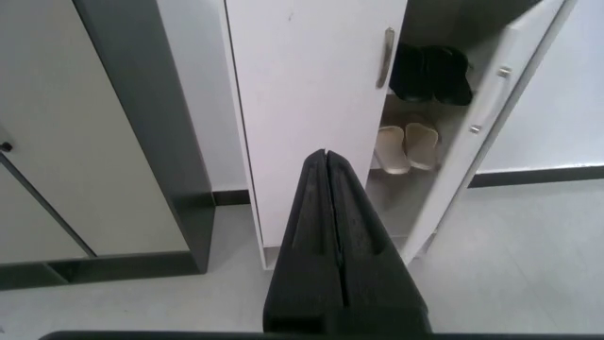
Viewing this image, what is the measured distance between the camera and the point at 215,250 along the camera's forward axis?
3.205ft

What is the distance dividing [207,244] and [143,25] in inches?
24.51

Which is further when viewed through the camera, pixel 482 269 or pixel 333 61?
pixel 482 269

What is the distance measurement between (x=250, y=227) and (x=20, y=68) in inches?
28.03

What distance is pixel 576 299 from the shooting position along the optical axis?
902 millimetres

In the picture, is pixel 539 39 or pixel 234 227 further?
pixel 234 227

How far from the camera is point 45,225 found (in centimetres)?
69.4

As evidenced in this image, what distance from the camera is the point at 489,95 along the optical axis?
0.533 meters

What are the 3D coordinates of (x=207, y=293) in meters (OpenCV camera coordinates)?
(-0.265, 0.341, 0.888)

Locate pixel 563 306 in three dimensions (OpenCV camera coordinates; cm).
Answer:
(77.1, 38.3, 88.9)

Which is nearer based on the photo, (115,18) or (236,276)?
(115,18)

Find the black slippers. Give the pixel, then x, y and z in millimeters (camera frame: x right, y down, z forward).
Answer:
(429, 73), at (263, -204, 617)

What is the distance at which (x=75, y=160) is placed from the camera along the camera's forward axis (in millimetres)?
575

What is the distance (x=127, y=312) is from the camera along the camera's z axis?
84.8 cm

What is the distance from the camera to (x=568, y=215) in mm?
1080

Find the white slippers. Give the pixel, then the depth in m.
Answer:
(407, 146), 0.775 m

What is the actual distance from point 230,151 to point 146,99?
38.3 centimetres

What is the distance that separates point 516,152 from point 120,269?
53.27 inches

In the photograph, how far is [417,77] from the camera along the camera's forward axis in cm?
61.1
